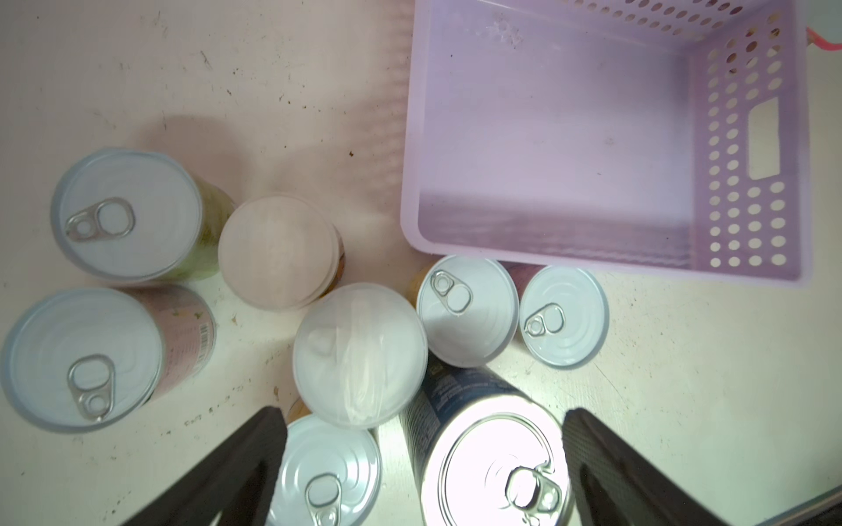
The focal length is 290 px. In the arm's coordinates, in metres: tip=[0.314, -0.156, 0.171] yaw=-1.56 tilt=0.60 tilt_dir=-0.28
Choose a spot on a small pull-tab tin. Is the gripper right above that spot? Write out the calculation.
Small pull-tab tin: at (328, 469)
Going straight down, the gripper lands at: (396, 367)
Offset right in the picture ≈ -0.039 m
Offset up in the picture ≈ -0.063 m
Picture right, in the arm's axes = (cos(yaw), sin(yaw)) = (cos(-1.56), sin(-1.56)) = (0.011, -1.000)
Picture up, in the arm's axes = (-sin(yaw), cos(yaw)) = (1.000, 0.011)
Move = offset right × picture right + offset up × picture up = -0.039 × (0.011, -1.000) + (-0.063) × (1.000, 0.011) = (-0.063, 0.038) m
Target = tip + move = (0.314, -0.156) + (-0.063, 0.038) = (0.251, -0.118) m
Distance to move = √((-0.063)² + 0.038²) = 0.074 m
Lined up (within 0.02 m)? 0.074 ≥ 0.02, so no
